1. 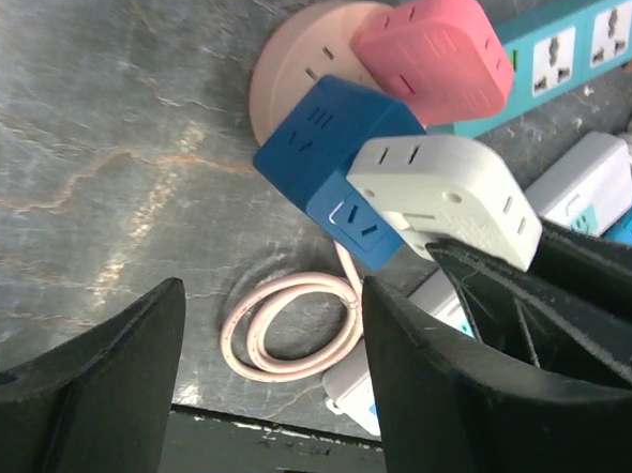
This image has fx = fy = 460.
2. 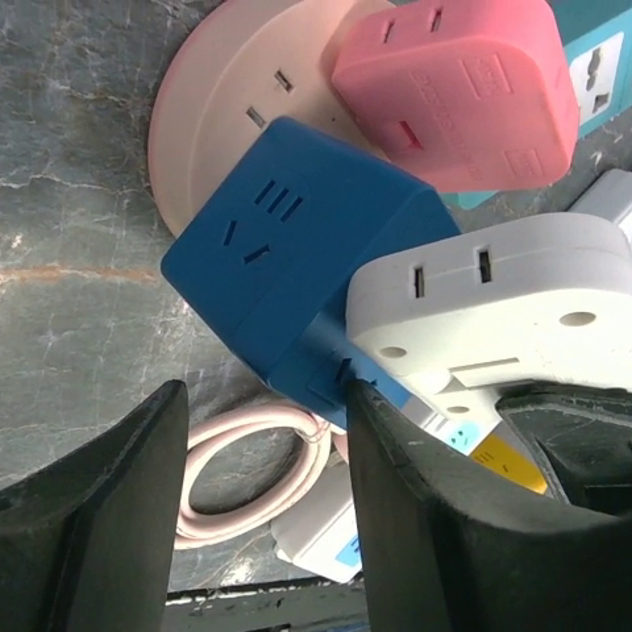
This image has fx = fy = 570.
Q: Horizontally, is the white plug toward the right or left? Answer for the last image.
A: right
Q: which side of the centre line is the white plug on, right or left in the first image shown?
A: right
